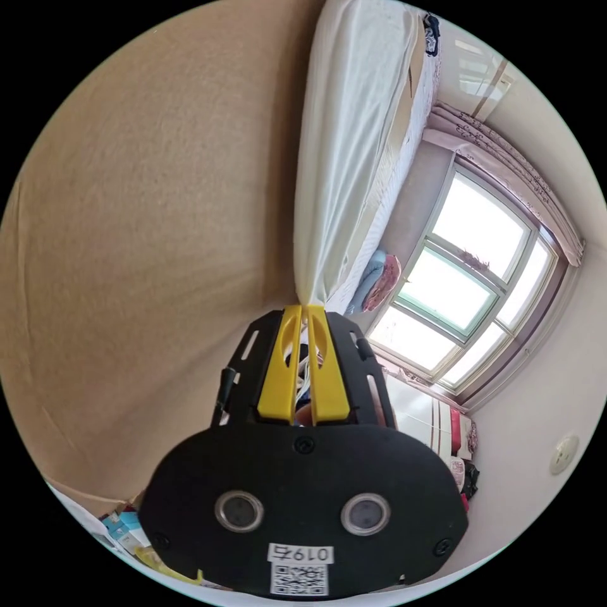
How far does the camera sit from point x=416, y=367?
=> 9.3 ft
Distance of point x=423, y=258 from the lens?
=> 6.8 ft
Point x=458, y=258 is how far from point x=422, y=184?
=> 3.7 ft
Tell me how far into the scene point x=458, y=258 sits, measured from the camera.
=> 6.1 ft
